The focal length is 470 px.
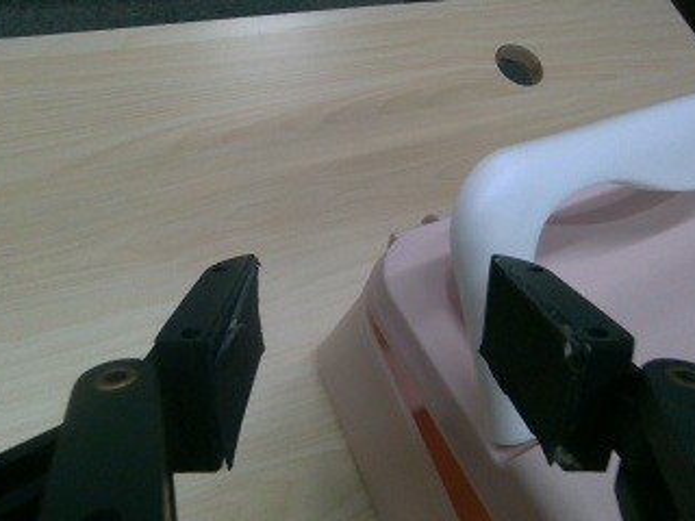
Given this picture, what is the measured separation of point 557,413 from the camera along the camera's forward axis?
7.9 centimetres

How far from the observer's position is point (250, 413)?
27.8 centimetres

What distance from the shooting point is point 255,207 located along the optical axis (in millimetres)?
326

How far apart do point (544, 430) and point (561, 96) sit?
0.434 metres

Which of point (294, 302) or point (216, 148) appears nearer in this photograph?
point (294, 302)

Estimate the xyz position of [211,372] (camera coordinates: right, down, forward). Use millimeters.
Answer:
(-21, 18, 73)

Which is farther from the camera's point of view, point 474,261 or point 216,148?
point 216,148

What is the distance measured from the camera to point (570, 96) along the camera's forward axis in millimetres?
445

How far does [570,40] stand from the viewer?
0.474m

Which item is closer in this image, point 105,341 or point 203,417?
point 203,417

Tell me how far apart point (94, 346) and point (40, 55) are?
218mm

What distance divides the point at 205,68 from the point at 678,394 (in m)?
0.369

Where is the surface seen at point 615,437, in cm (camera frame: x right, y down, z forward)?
(4.2, 2.8, 7.5)

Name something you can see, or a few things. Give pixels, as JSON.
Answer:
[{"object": "pink lid", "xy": [693, 270]}]

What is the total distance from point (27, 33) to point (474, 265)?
1326 millimetres

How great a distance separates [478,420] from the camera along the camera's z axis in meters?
0.164

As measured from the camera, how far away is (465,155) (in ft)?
1.275

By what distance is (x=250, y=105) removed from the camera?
0.355m
